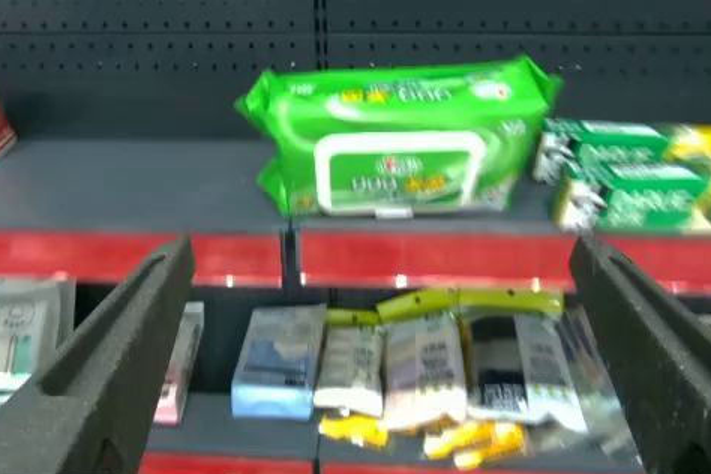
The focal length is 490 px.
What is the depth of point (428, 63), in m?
0.607
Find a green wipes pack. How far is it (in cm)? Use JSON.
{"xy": [405, 140], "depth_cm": 32.8}
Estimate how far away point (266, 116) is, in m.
0.329
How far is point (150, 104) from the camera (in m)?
0.585
